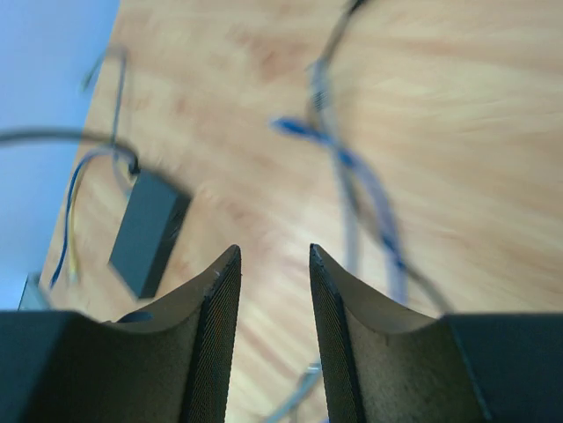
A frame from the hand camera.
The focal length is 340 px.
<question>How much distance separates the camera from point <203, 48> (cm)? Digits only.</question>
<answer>45.6</answer>
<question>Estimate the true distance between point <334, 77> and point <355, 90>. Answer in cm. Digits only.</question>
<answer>2.8</answer>
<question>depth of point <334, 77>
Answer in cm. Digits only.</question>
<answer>32.7</answer>
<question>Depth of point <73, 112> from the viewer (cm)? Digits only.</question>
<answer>68.3</answer>
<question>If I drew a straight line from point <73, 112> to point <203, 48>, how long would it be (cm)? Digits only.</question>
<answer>38.8</answer>
